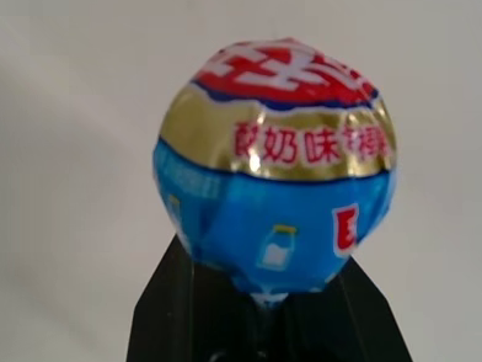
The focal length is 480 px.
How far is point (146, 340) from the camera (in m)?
0.062
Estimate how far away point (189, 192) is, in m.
0.061
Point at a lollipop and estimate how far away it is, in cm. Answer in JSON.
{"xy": [273, 156], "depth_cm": 5.9}
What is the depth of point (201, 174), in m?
0.061
